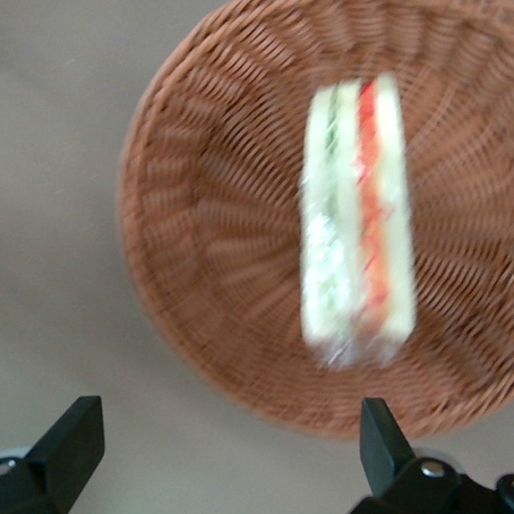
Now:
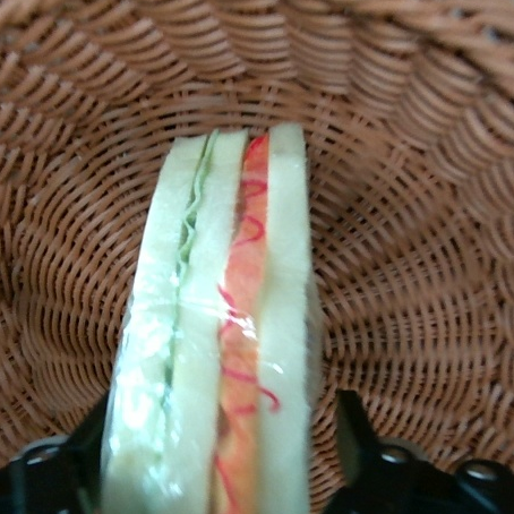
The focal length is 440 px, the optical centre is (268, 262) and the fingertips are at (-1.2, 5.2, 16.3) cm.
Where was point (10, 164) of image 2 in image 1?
[207, 114]
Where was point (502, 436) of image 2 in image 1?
out of view
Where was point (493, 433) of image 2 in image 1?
out of view
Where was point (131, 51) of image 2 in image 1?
[291, 39]
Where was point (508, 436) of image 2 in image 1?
out of view
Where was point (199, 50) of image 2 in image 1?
[331, 34]
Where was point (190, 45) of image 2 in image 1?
[326, 31]
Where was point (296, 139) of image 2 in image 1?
[390, 81]
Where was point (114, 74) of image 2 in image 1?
[277, 53]
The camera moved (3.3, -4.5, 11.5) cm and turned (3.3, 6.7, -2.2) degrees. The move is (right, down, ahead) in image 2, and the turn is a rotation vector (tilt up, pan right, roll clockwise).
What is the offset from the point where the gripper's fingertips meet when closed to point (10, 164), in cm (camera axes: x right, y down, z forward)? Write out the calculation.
In image 1: (207, 114)
Lens distortion: small
With the camera's turn undone = (207, 114) rotated by (-3.3, -6.7, 2.2) degrees = (160, 136)
Parallax in x = 160 − 10 = 150 px
Pixels from centre = 160 − 268 = -108 px
Depth = (focal length × move right − pixels from centre × move ahead) ÷ parallax = (440 × 3.3 − (-108) × 11.5) ÷ 150 = (1452 − (-1242)) ÷ 150 = 2694 ÷ 150 = 18.0 cm
Right of the camera = (x − centre x) × depth ÷ focal length = (10 − 268) × 18.0 ÷ 440 = -10.6 cm
Down from the camera = (y − centre y) × depth ÷ focal length = (164 − 262) × 18.0 ÷ 440 = -4.0 cm
From the fingertips = (right, down, depth) − fingertips = (-10.6, -4.0, 18.0) − (-1.2, 5.2, 16.3) = (-9.4, -9.2, 1.7) cm
If I closed now, would that point be between the fingertips? no
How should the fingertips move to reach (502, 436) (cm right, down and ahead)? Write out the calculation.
In image 1: out of view, so can't triangulate
Depth by eye ≈ 18.1 cm
Right of the camera = (x − centre x) × depth ÷ focal length = (502 − 268) × 18.1 ÷ 440 = 9.6 cm
Down from the camera = (y − centre y) × depth ÷ focal length = (436 − 262) × 18.1 ÷ 440 = 7.2 cm
From the fingertips = (right, down, depth) − fingertips = (9.6, 7.2, 18.1) − (-1.2, 5.2, 16.3) = (10.8, 2.0, 1.8) cm
If I closed now, would that point be between the fingertips? no
